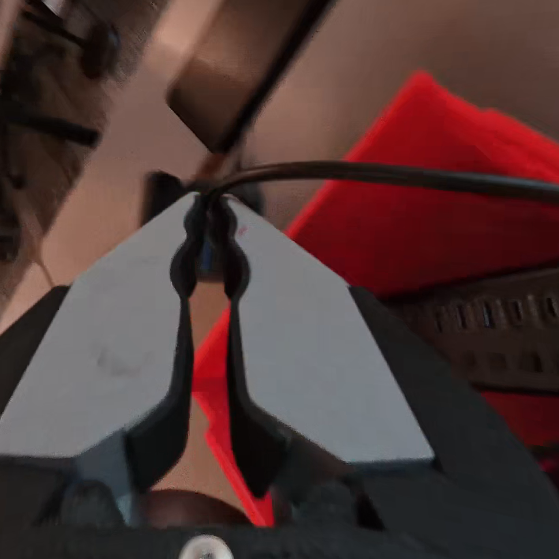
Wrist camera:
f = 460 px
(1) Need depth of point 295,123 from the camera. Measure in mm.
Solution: Its depth is about 360 mm.
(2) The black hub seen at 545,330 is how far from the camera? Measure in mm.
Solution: It's about 202 mm away.
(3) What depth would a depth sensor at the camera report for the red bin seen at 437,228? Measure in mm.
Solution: It's roughly 302 mm from the lens.
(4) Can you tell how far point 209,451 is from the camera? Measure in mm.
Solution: The camera is 397 mm from point 209,451.
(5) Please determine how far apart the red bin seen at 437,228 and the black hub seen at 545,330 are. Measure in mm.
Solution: Around 113 mm, point to point.
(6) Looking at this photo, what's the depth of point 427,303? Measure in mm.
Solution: Close to 250 mm.
